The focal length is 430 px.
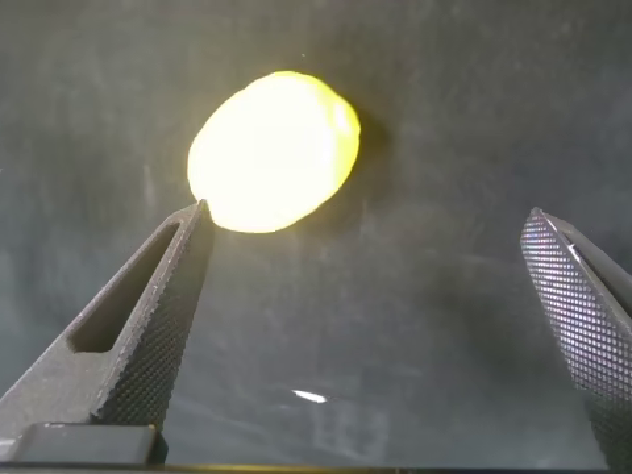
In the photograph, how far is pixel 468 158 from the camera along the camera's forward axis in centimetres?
19.6

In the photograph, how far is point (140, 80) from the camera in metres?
0.240

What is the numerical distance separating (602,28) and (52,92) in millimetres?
289

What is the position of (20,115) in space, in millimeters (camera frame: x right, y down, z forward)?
(-187, -77, 277)

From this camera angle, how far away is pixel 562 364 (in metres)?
0.213

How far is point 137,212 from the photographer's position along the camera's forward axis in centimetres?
27.4

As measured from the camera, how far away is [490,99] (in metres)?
0.184

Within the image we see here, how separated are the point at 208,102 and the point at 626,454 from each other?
222 mm

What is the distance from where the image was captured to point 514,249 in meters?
0.203

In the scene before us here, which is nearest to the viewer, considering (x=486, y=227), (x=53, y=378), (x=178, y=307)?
(x=53, y=378)

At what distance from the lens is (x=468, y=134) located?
19.2 centimetres

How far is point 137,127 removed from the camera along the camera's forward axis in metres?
0.251

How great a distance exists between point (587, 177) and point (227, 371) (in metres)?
0.246

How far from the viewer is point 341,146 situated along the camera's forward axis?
17.8 cm

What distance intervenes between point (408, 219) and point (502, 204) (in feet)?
0.147

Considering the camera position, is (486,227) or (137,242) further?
(137,242)

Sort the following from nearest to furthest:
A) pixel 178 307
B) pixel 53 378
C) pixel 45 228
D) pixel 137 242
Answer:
pixel 53 378, pixel 178 307, pixel 137 242, pixel 45 228

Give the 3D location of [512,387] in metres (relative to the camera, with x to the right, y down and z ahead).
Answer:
(0.108, 0.082, 0.227)

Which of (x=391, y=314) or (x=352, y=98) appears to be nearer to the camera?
(x=352, y=98)

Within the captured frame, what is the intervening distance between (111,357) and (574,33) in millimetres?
195

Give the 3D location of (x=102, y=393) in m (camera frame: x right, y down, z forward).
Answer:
(-0.036, 0.026, 0.073)

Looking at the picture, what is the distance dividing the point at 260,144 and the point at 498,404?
19.0cm

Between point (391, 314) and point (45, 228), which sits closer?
point (391, 314)
